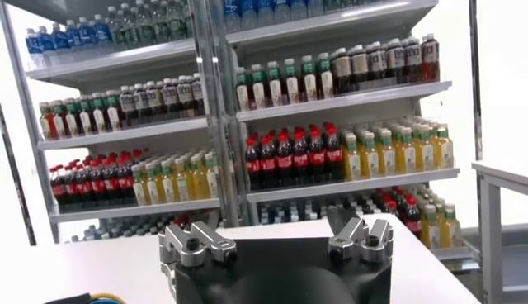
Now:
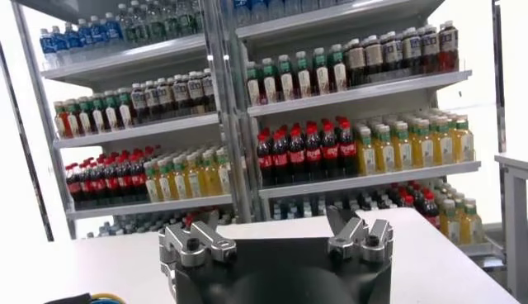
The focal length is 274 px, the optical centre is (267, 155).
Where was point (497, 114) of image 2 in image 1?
[474, 123]
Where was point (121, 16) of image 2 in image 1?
[111, 18]
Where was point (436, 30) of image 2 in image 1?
[419, 41]
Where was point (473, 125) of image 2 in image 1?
[452, 134]
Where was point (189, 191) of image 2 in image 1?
[177, 194]
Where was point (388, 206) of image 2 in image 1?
[372, 210]
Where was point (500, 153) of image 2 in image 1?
[477, 160]
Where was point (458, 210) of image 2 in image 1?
[438, 215]
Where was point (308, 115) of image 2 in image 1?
[295, 120]
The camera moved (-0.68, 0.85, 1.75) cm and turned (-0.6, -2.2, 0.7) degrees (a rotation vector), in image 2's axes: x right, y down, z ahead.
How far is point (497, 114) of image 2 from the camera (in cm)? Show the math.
Same point in image 1: (474, 123)
Lens distortion: small
With the camera's turn undone = (474, 123) rotated by (0.6, 2.2, -0.7) degrees = (491, 116)
Shift in x = 491 − 497 = -6 px, too small to triangulate
Depth by eye ≈ 94.5 cm
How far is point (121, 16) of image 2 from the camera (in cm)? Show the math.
Same point in image 1: (111, 18)
Lens distortion: small
With the camera's turn undone = (111, 18) rotated by (0.6, 2.2, -0.7) degrees = (122, 19)
Shift in y = 19 − 16 = 3 px, too small to triangulate
Depth by eye ≈ 127.7 cm
